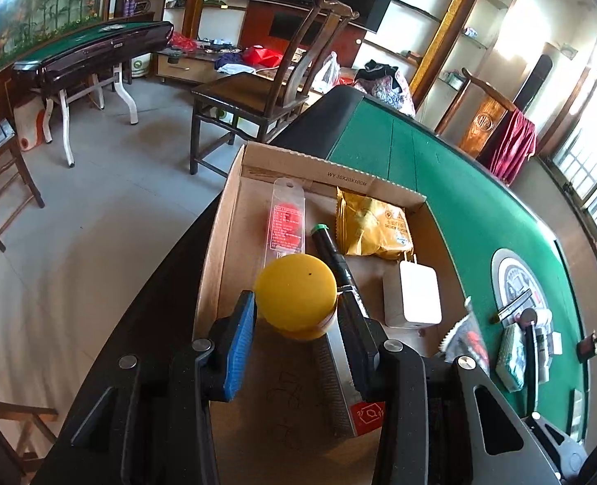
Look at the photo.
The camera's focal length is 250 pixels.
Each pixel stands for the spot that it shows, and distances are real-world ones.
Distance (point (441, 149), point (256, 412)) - 0.603 m
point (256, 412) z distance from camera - 0.123 m
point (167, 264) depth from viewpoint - 0.169 m
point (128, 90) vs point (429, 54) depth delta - 0.238 m
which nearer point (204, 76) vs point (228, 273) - point (228, 273)
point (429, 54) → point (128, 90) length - 2.602 m
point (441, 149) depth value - 0.493 m
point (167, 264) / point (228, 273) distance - 0.049 m
